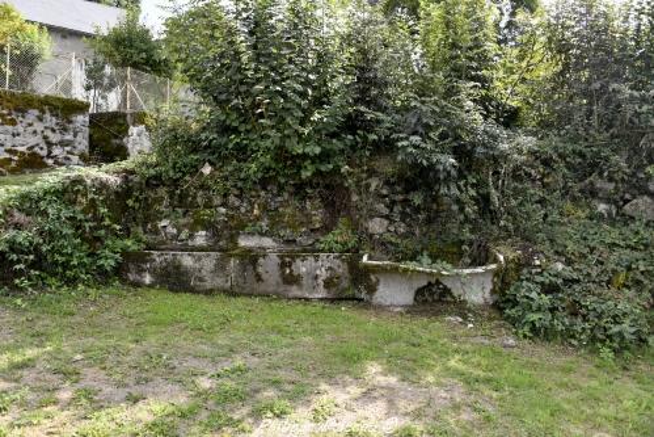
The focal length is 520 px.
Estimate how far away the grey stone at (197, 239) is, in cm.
639.5
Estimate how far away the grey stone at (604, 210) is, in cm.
715.6
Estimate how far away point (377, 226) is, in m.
6.457
